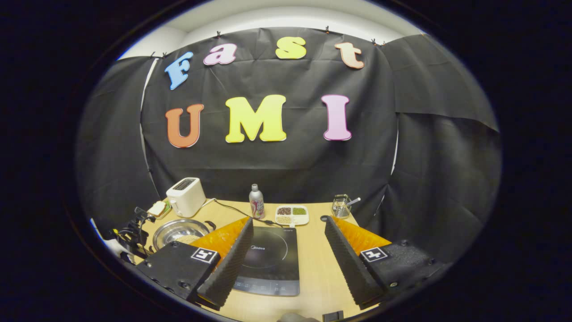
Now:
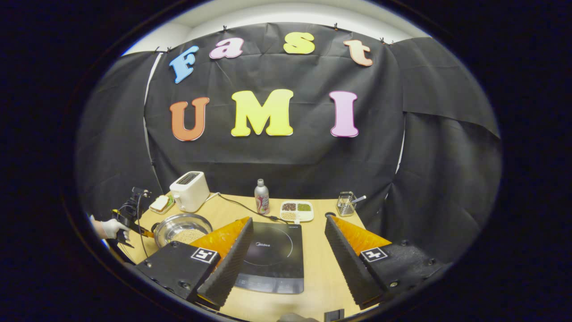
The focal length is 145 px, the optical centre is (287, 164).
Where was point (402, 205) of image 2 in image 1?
[399, 206]
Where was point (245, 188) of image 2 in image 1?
[240, 193]
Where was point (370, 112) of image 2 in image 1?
[363, 114]
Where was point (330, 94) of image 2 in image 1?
[322, 98]
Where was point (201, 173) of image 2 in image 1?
[197, 179]
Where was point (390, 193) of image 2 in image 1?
[387, 194]
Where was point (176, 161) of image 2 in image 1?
[172, 168]
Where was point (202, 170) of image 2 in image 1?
[197, 176]
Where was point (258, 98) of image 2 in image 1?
[252, 104]
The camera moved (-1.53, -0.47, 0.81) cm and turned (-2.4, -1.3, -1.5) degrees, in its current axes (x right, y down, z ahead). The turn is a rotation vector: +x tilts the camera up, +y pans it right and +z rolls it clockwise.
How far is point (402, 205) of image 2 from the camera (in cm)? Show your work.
Match in image 1: (399, 206)
Lens distortion: too large to triangulate
Depth by eye ≈ 65.1 cm
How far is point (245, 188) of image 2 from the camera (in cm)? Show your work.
Match in image 1: (240, 193)
Lens distortion: too large to triangulate
Depth by eye ≈ 88.3 cm
